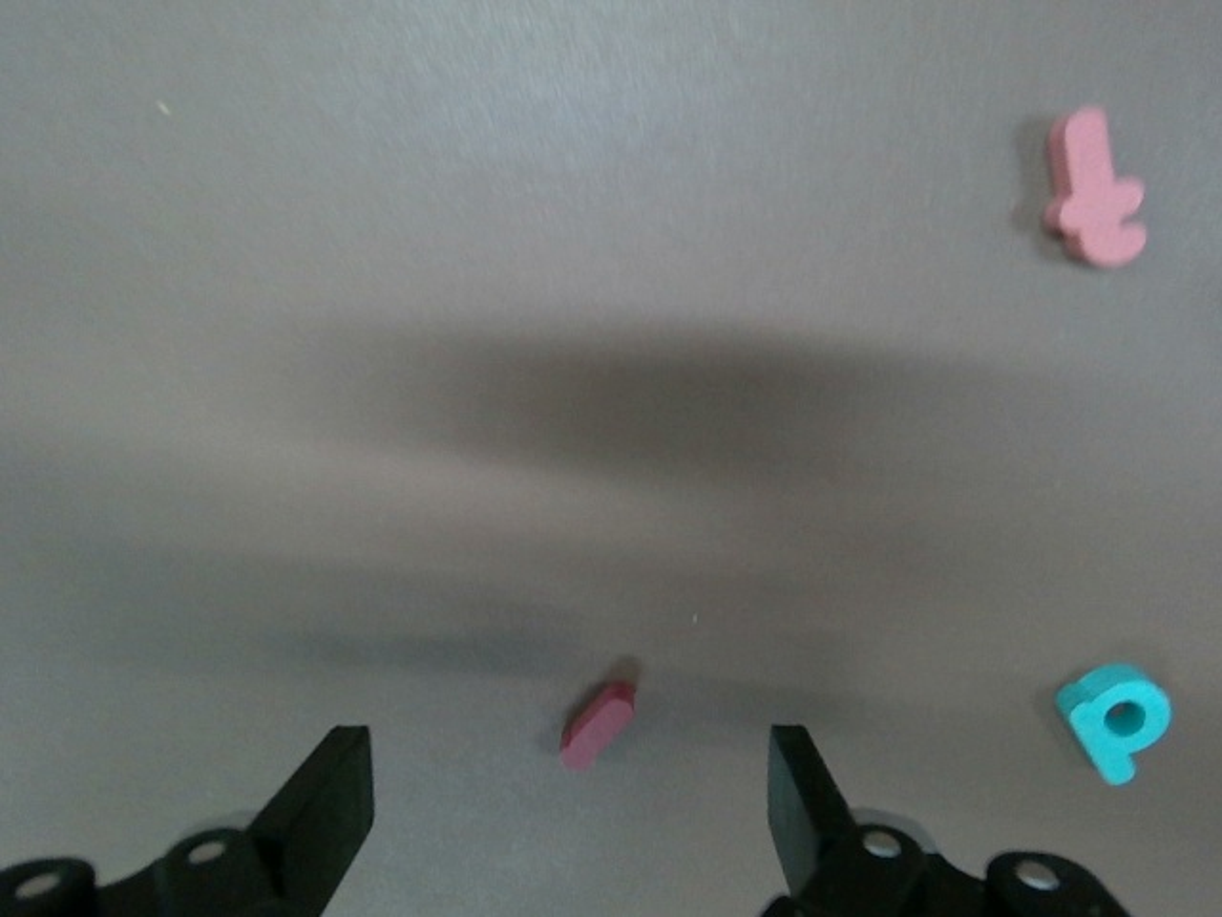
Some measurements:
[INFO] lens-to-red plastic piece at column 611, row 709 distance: 201 mm.
